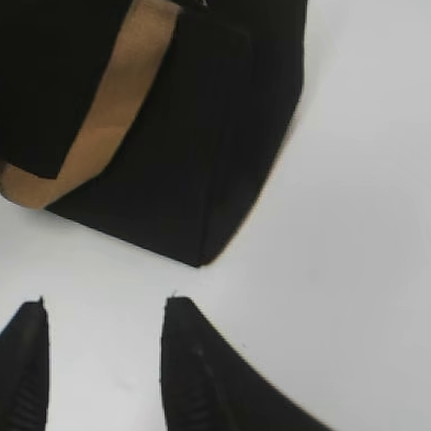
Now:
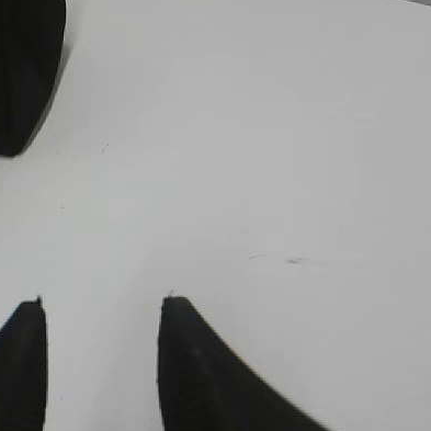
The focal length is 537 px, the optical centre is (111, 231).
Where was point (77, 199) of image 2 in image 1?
[261, 339]
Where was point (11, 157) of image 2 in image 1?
[196, 267]
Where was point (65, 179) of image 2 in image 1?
[252, 309]
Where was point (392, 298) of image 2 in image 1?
out of view
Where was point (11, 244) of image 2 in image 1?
hidden
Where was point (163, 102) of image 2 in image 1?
[395, 220]
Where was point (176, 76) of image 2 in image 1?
[419, 182]
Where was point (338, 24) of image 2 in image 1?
out of view
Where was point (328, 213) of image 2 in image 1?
out of view
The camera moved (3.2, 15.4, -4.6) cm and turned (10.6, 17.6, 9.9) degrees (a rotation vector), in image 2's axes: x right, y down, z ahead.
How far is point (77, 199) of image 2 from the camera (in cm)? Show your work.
Same point in image 1: (261, 339)
Lens distortion: small
Corrected for the turn = (261, 339) rotated by (-10.6, -17.6, -9.9) degrees = (121, 427)
Parallax in y = 427 − 199 = 228 px
Pixels from centre = 427 − 231 = 196 px
Depth = (focal length × move down − pixels from centre × move ahead) ÷ parallax = (537 × 15.4 − 196 × (-4.6)) ÷ 228 = (8269.8 − (-901.6)) ÷ 228 = 9171.4 ÷ 228 = 40.2 cm
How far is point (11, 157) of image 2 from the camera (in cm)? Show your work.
Same point in image 1: (196, 267)
Lens distortion: small
Corrected for the turn = (196, 267) rotated by (-10.6, -17.6, -9.9) degrees = (44, 368)
Parallax in y = 368 − 157 = 211 px
Pixels from centre = 368 − 231 = 137 px
Depth = (focal length × move down − pixels from centre × move ahead) ÷ parallax = (537 × 15.4 − 137 × (-4.6)) ÷ 211 = (8269.8 − (-630.2)) ÷ 211 = 8900 ÷ 211 = 42.2 cm
